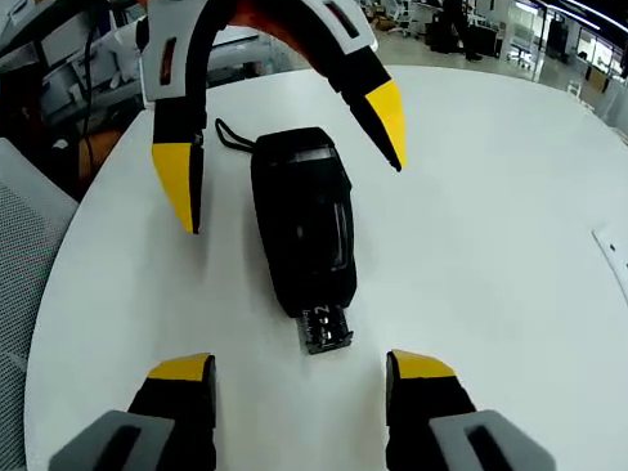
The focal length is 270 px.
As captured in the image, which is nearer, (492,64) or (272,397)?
(272,397)

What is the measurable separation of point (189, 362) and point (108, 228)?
0.210 m

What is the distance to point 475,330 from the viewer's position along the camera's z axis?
14.4 cm

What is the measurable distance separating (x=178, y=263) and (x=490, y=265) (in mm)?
235

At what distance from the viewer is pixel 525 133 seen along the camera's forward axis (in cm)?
29.0

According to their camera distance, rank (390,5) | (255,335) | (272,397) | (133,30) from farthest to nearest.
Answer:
(390,5), (133,30), (255,335), (272,397)

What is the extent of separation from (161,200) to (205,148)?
8.7 centimetres

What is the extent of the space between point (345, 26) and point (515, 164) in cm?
25.8

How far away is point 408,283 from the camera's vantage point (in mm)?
169

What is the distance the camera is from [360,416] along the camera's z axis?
12.1 centimetres

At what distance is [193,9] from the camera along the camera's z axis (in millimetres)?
90

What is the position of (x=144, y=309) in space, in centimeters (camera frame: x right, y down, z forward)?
(-12.1, 5.5, 16.4)

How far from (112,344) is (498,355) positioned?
26.1cm

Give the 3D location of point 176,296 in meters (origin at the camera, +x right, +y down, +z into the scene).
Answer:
(-0.096, 0.044, 0.171)

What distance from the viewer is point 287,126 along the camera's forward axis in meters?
0.301

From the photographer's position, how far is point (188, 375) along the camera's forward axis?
0.083 meters

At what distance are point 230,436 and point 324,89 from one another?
0.423 m

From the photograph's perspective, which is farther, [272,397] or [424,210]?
[424,210]

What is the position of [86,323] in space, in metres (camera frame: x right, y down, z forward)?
(-0.182, 0.073, 0.154)

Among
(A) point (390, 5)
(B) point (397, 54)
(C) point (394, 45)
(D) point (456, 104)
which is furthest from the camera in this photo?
(A) point (390, 5)

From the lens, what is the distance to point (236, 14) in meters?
0.122

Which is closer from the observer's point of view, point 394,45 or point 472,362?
point 472,362

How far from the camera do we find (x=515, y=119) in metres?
0.317
